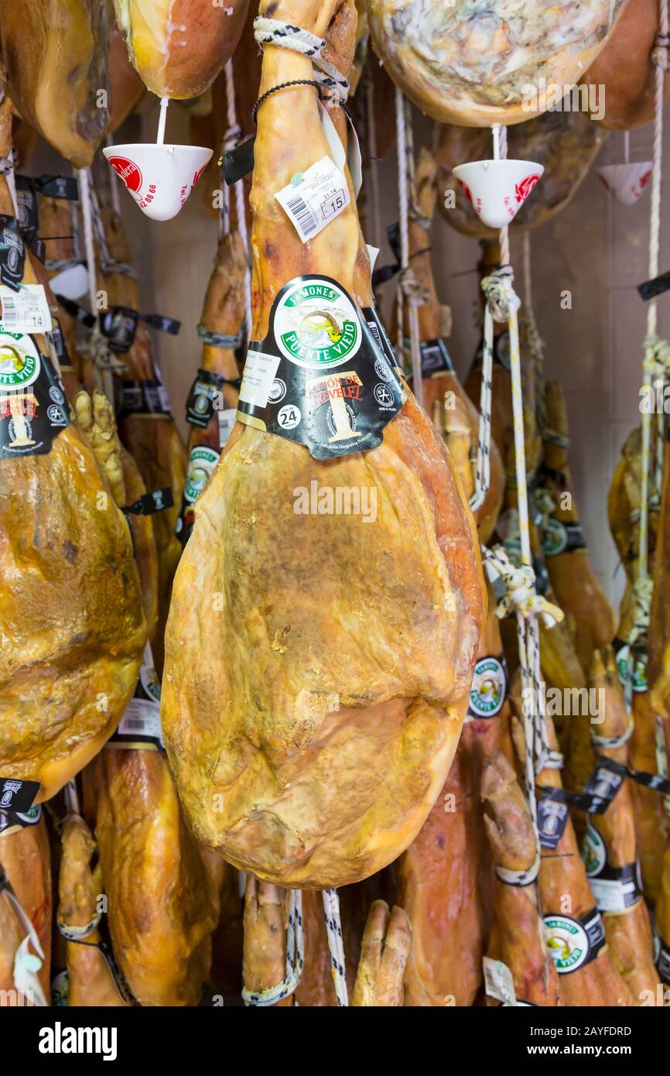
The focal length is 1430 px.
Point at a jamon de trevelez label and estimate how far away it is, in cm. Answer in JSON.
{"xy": [319, 372], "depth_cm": 113.1}
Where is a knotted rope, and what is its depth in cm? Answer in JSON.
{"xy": [498, 562], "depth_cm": 138.0}
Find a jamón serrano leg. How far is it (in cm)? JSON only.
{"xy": [458, 852], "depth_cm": 145.0}
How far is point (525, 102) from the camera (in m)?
1.217
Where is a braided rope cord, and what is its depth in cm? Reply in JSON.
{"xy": [405, 213], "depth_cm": 138.2}
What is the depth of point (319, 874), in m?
1.180
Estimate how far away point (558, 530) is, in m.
1.802
